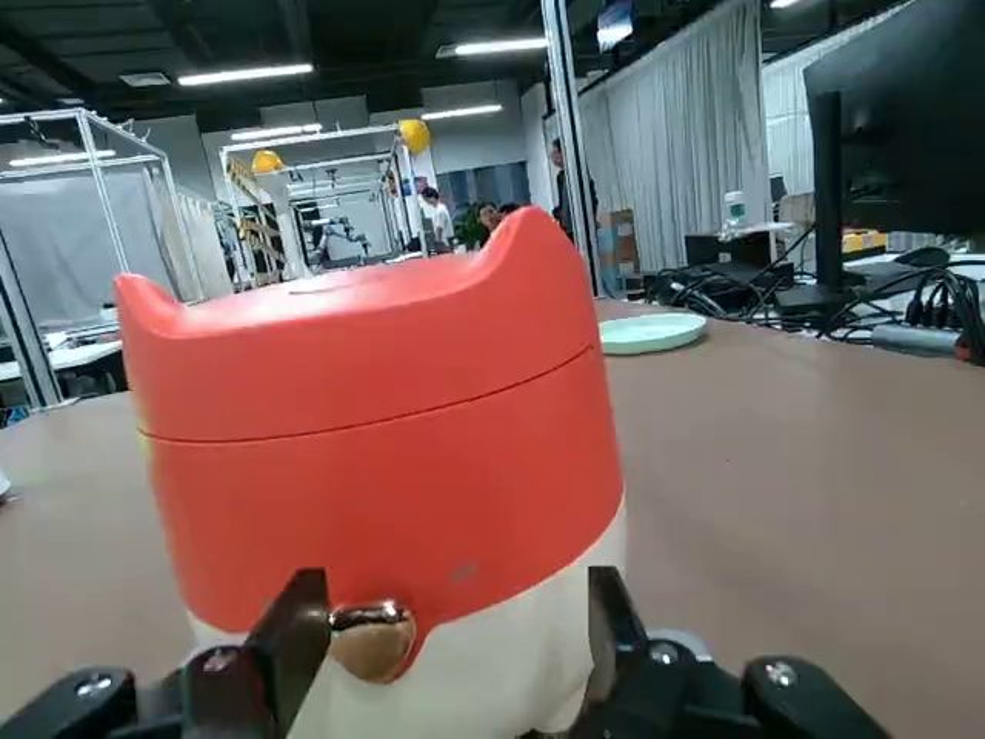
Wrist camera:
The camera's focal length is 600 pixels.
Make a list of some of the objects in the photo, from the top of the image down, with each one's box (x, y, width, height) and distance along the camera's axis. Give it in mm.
- black computer monitor: [805, 0, 180, 291]; 860 mm
- white plastic bottle: [723, 191, 23, 49]; 1351 mm
- light green plate: [600, 314, 106, 42]; 889 mm

